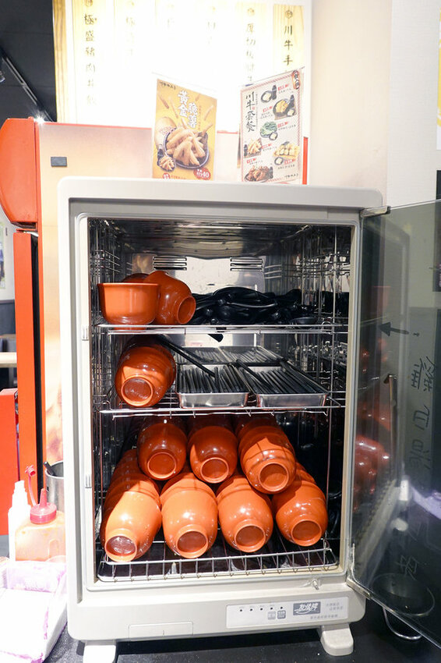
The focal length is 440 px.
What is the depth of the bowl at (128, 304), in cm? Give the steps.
Edges: (99, 304), (158, 304)
Physical size ≈ 9.6 cm
Size in the image = 158 - 99 = 59 px
Depth = focal length * physical size / size in the image = 440 * 9.6 / 59 = 71.6 cm
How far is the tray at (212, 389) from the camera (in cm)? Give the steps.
Edges: (176, 389), (249, 389)
Physical size ≈ 14.3 cm
Size in the image = 249 - 176 = 73 px
Depth = focal length * physical size / size in the image = 440 * 14.3 / 73 = 86.2 cm
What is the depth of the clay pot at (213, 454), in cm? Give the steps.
Edges: (213, 425), (213, 485)
Physical size ≈ 11.8 cm
Size in the image = 485 - 425 = 60 px
Depth = focal length * physical size / size in the image = 440 * 11.8 / 60 = 86.5 cm
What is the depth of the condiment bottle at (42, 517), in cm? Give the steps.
Edges: (31, 467), (31, 561)
Physical size ≈ 17.9 cm
Size in the image = 561 - 467 = 94 px
Depth = focal length * physical size / size in the image = 440 * 17.9 / 94 = 83.8 cm
